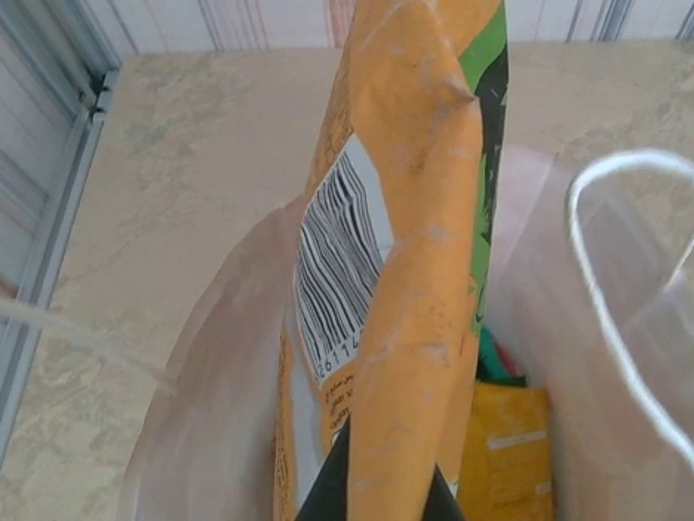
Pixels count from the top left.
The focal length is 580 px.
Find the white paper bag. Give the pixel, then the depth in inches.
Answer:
x=645, y=373, 8.8 inches
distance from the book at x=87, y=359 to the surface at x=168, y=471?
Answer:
I don't see any book in this image.
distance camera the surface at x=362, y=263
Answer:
The camera is 4.7 inches from the surface at x=362, y=263.
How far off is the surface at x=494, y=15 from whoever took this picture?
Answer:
I'd say 4.3 inches.
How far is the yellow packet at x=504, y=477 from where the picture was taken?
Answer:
Approximately 11.5 inches.
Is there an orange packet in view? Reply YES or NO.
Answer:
YES
